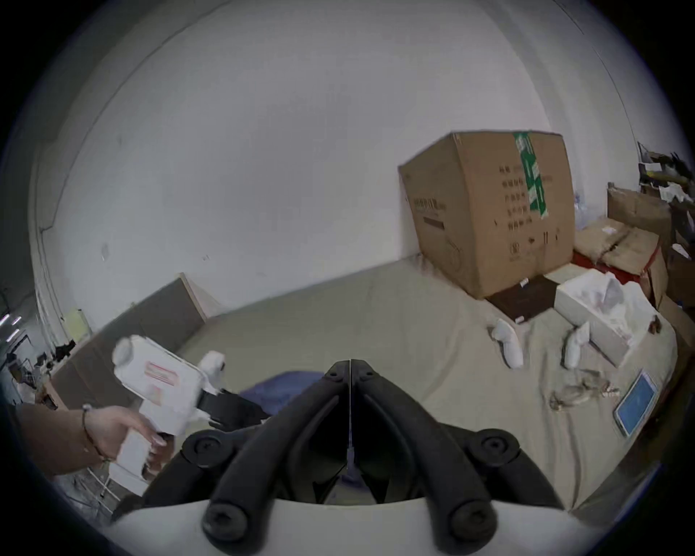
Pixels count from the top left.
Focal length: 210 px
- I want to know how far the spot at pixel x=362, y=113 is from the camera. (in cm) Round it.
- 84 cm
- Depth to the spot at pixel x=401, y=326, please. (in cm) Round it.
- 56 cm
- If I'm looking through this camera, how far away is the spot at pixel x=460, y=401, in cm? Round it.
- 29 cm
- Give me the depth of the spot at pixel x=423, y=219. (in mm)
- 870 mm
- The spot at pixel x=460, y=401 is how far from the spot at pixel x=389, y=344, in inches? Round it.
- 10 in
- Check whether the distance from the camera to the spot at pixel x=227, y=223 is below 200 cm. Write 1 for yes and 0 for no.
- 1
